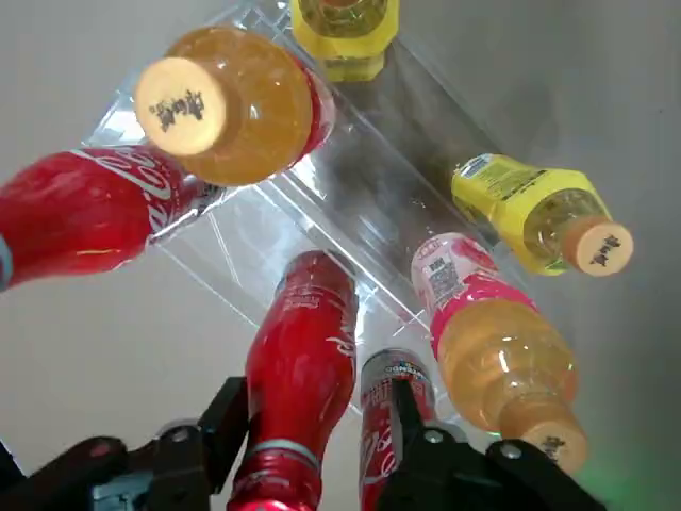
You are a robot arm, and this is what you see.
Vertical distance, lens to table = 0.421 metres
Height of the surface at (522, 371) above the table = 0.256 metres
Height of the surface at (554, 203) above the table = 0.177 metres
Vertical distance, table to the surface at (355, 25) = 0.188 metres
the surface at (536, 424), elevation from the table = 0.288 metres
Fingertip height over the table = 0.291 metres
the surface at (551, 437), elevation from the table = 0.291 metres
